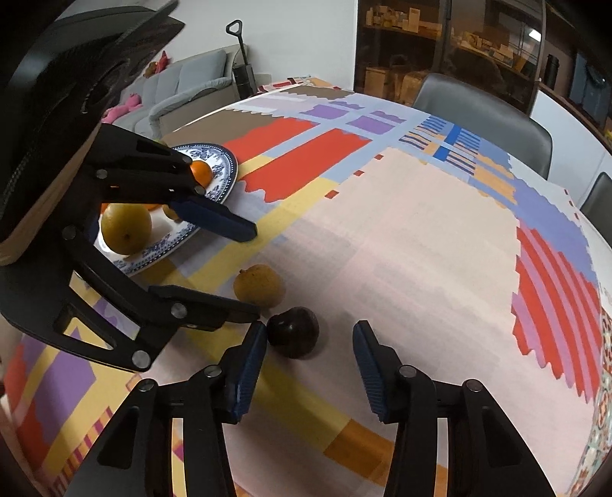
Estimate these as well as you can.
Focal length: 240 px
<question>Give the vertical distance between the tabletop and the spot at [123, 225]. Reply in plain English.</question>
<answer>Measured up from the tabletop, the spot at [123, 225] is at 3.8 centimetres.</answer>
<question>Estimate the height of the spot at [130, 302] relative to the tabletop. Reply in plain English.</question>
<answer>The spot at [130, 302] is 6.6 centimetres above the tabletop.</answer>
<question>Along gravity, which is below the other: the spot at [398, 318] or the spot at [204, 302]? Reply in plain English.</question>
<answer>Of the spot at [398, 318] and the spot at [204, 302], the spot at [398, 318] is lower.</answer>
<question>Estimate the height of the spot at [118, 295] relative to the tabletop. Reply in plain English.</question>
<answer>Measured up from the tabletop, the spot at [118, 295] is at 7.0 centimetres.</answer>
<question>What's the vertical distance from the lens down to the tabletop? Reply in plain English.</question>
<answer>The camera is 13.3 centimetres above the tabletop.</answer>
